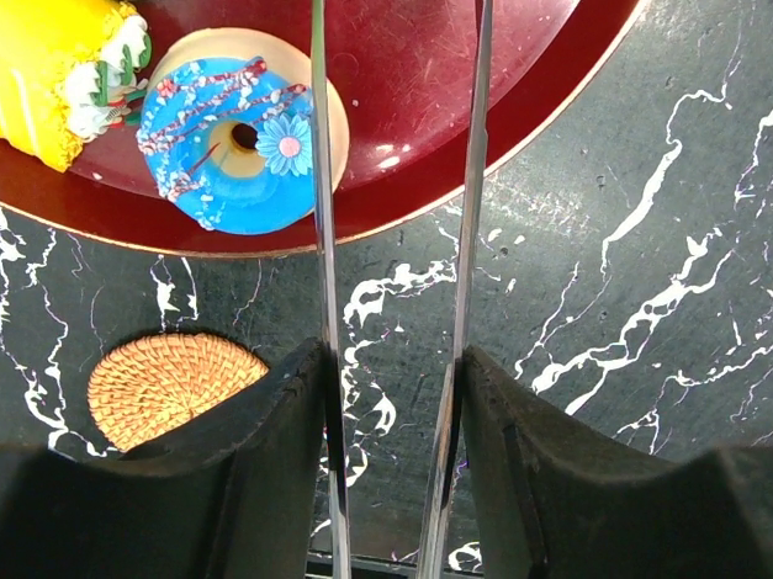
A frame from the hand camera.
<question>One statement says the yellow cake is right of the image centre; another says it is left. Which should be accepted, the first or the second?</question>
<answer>the second</answer>
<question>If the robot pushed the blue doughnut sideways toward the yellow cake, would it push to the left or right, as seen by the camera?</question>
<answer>left</answer>
